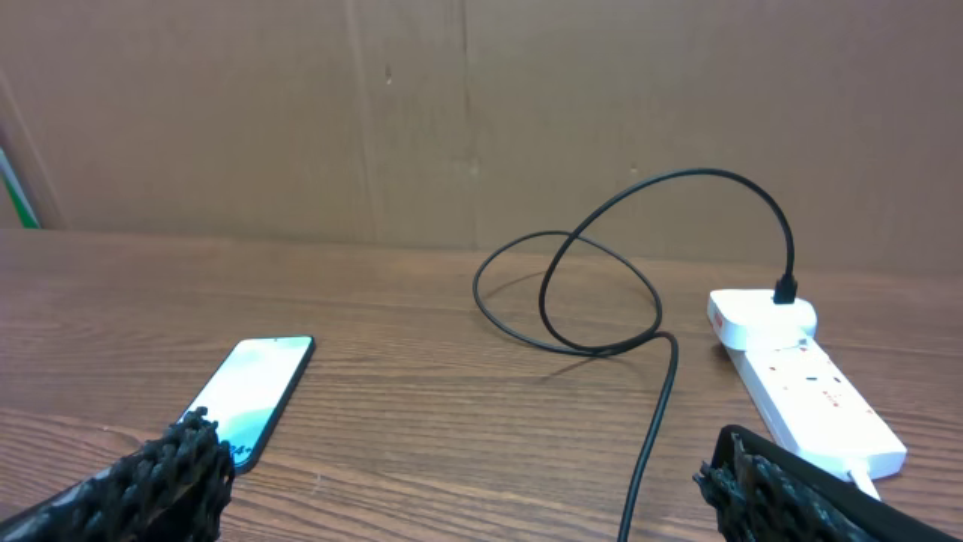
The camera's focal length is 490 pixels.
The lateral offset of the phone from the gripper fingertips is 18.8 centimetres to the left.
